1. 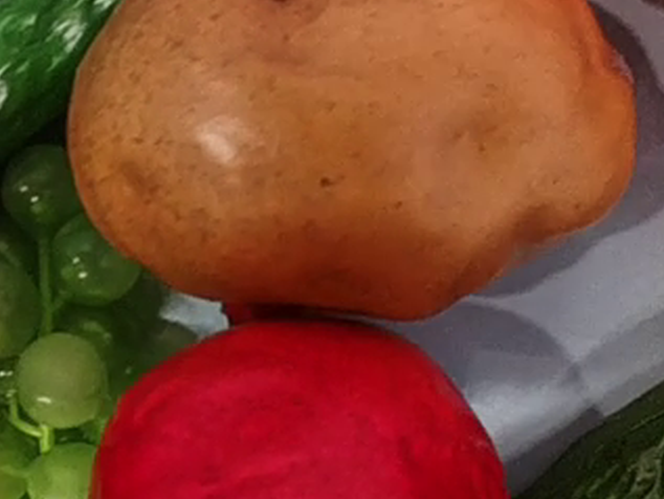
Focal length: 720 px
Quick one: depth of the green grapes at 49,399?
~12.1 cm
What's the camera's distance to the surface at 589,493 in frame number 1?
~12.8 cm
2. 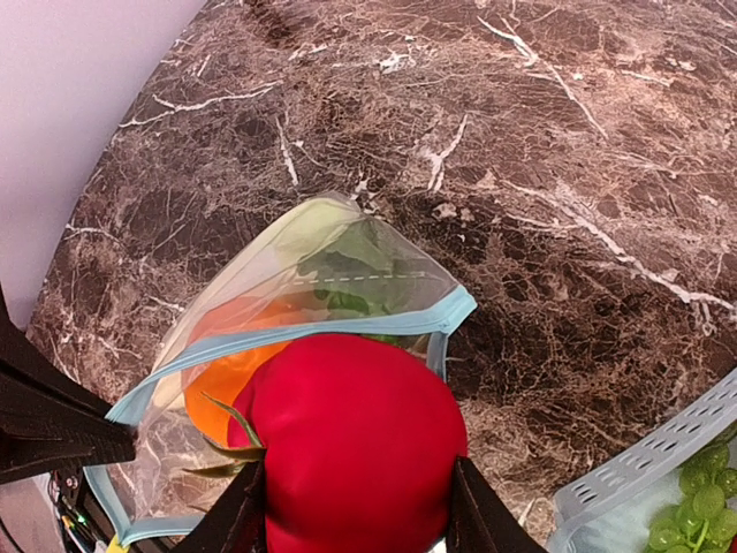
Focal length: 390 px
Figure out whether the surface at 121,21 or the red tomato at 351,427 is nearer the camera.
the red tomato at 351,427
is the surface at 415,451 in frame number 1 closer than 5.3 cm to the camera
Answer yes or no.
no
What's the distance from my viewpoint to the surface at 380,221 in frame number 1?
~9.2 cm
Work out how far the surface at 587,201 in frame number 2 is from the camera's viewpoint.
~22.4 cm
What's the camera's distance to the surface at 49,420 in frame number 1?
~12.2 cm
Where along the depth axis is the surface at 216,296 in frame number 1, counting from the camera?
~11.0 cm
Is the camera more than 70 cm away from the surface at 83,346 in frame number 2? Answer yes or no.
no
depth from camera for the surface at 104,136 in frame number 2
~46.6 cm
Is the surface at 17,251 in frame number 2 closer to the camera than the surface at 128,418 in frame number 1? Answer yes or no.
no
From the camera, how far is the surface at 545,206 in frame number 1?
~9.3 cm
